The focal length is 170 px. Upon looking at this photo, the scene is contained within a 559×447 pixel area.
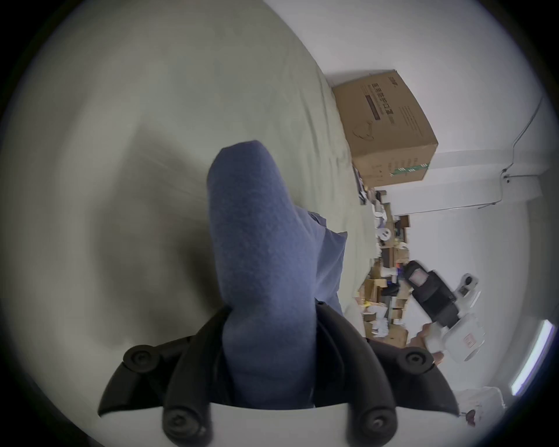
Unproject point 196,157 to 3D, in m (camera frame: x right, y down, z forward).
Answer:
(-0.059, -0.048, 0.102)

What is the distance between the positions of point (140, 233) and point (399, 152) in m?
0.960

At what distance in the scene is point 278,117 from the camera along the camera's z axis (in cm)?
19.9

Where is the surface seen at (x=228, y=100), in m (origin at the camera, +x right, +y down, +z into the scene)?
(-0.050, -0.120, 0.126)

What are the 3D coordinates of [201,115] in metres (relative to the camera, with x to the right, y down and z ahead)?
(-0.062, -0.086, 0.103)

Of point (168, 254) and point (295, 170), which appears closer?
point (168, 254)

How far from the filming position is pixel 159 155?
3.10 inches

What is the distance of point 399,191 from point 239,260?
325.2 centimetres

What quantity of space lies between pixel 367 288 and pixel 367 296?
0.080m

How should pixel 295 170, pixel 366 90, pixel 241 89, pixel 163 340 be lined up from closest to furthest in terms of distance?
1. pixel 163 340
2. pixel 241 89
3. pixel 295 170
4. pixel 366 90

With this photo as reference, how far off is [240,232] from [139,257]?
0.199 ft

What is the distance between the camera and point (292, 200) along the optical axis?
20.5 centimetres

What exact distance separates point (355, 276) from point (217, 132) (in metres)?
0.562

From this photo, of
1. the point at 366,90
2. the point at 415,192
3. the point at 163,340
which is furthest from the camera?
the point at 415,192

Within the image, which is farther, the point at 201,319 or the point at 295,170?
the point at 295,170

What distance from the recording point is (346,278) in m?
0.415

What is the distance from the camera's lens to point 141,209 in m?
0.070

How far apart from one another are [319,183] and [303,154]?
0.212 ft

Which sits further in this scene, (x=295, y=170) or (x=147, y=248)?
(x=295, y=170)

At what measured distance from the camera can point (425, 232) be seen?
2150 mm

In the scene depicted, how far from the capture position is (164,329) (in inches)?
2.71

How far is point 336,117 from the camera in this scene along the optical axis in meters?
0.642

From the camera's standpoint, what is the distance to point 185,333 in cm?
7.9
